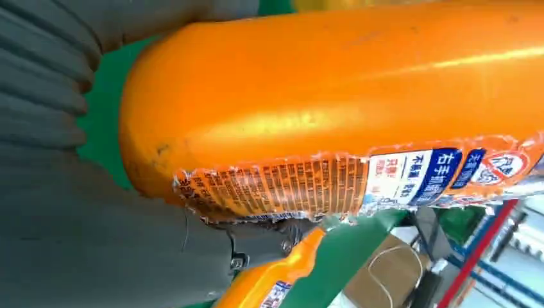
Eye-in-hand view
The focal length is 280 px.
(1) Distance between the surface at (371,266) and the surface at (396,245) please
[centimetres] Number only.
Solution: 9.4
(2) Distance between the surface at (383,288) and the surface at (336,233) please
[centimetres] Number only.
Solution: 27.4
(3) How far is the surface at (389,237) from me, looking through this camera? [centimetres] Number only.
Solution: 78.2
(4) What's the z-distance of the surface at (396,245) from the camera? [centimetres] Number only.
Solution: 76.7
(5) The surface at (451,226) is how far from the camera? [centimetres] Number only.
Solution: 225.6
(6) What is the distance between the camera and the surface at (371,266)? [centimetres] Number only.
Solution: 75.3
(7) how far away is the surface at (310,252) from the camera in this shot
[centimetres] Number only.
Solution: 38.7
(8) How far back from the lens is the surface at (336,233)? [centimetres] Number only.
Solution: 57.2
